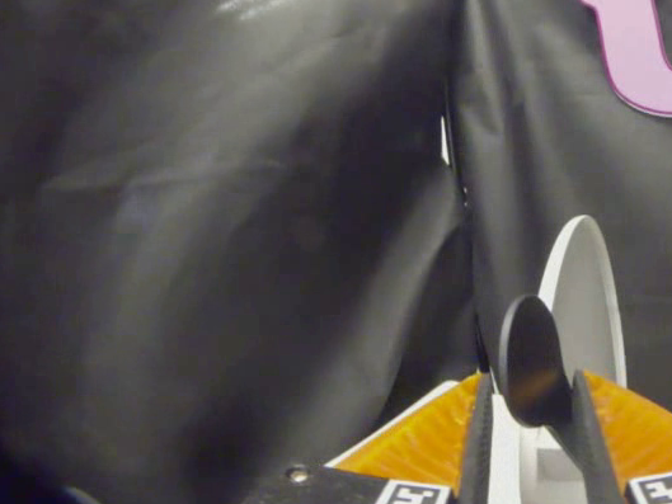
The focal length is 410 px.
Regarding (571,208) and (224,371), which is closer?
(224,371)

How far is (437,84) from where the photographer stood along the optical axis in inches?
21.42

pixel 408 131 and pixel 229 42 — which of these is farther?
pixel 408 131

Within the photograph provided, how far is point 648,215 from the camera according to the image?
411 mm

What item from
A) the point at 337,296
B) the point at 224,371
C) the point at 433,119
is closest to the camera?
the point at 224,371

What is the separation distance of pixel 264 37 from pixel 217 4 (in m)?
0.085

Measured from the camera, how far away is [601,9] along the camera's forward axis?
41.8 centimetres

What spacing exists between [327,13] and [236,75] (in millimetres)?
162

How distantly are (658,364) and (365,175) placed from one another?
0.488 m

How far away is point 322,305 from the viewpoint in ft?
1.487

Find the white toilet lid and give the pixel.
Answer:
(583,298)

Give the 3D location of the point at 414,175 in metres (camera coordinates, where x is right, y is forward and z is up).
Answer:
(0.104, 0.528, 0.115)

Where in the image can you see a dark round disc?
[532, 358]

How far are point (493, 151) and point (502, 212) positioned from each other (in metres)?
0.100

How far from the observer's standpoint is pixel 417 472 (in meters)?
0.087

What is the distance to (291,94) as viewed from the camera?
42.4 cm

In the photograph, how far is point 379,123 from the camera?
1.602ft

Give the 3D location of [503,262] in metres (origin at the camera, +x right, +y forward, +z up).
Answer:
(0.223, 0.517, -0.018)

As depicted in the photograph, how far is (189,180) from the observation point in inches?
15.03
